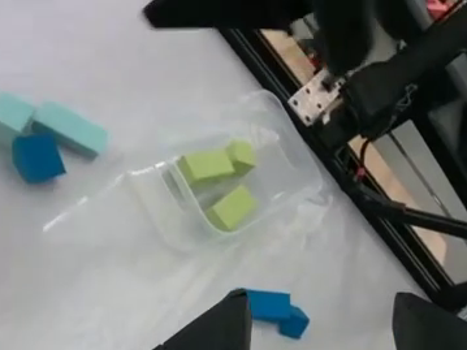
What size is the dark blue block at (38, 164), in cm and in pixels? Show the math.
True size ≈ 3.9 cm
Edges: (29, 136), (44, 182)
Size in pixels = √((44 − 29)² + (182 − 136)²) = 48 px
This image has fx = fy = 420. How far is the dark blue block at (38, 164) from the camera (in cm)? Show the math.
Distance = focal length × true size / size in pixels = 420 × 3.9 / 48 = 34.1 cm
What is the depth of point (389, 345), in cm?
61.6
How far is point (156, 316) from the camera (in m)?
0.393
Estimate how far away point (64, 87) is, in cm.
41.3
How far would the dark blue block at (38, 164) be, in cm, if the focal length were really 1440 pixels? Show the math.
Distance = focal length × true size / size in pixels = 1440 × 3.9 / 48 = 117.0 cm
